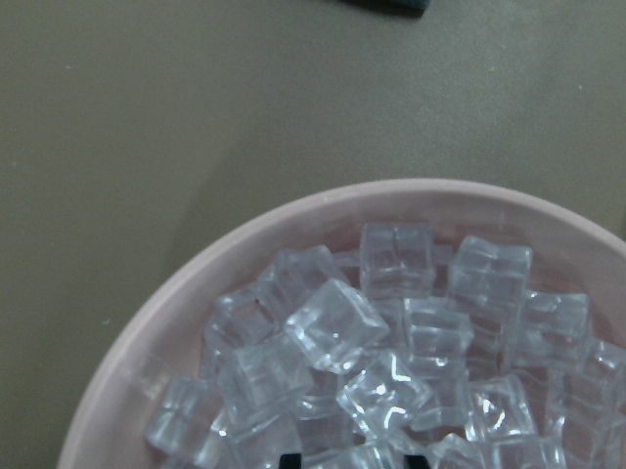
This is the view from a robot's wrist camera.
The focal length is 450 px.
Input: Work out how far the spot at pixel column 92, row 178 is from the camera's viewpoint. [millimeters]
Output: 218 mm from the camera.
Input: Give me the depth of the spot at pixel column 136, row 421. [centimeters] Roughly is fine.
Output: It's about 14 cm away.
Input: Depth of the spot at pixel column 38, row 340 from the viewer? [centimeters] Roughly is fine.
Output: About 21 cm.
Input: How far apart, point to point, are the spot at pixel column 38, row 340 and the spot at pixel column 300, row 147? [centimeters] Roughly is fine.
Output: 15 cm
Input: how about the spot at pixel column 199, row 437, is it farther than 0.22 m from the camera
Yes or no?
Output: no
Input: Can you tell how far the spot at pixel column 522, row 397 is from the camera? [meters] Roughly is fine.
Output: 0.16 m, roughly.
